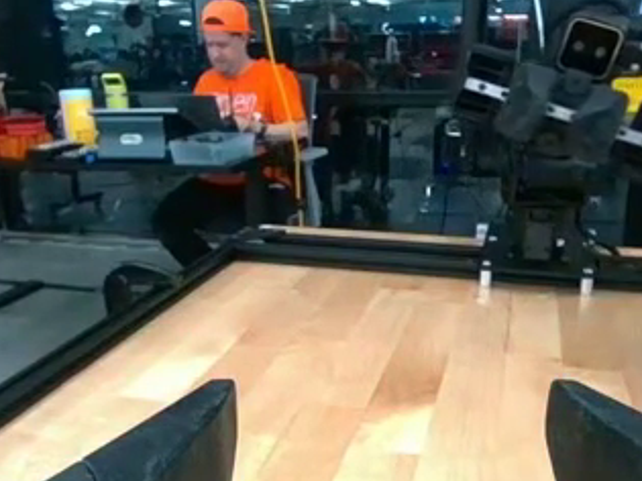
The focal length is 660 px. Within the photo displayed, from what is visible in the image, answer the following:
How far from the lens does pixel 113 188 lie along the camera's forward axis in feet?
13.312

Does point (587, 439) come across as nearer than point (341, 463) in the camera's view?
Yes

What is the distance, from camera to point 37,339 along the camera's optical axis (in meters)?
2.804

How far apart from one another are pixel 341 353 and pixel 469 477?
20.1 cm

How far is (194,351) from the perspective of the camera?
587 millimetres

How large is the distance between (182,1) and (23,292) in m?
1.835

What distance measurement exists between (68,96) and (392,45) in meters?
1.762

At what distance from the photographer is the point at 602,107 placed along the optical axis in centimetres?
52.4

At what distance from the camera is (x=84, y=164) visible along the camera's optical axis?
223.8 cm

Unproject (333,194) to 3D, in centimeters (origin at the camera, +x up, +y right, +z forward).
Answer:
(23.9, 6.6, 356.9)

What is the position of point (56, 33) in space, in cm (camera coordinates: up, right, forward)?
(120.5, -155.3, 396.5)

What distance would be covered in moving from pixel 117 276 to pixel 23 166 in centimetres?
181.0

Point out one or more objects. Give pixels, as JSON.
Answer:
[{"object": "person", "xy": [231, 88]}]

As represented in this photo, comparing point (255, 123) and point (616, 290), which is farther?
point (255, 123)

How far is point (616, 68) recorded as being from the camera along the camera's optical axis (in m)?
0.563

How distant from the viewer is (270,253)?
2.782 feet

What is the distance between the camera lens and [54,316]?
3.038 meters

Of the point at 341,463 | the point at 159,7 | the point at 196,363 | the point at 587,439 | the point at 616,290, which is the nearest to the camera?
the point at 587,439
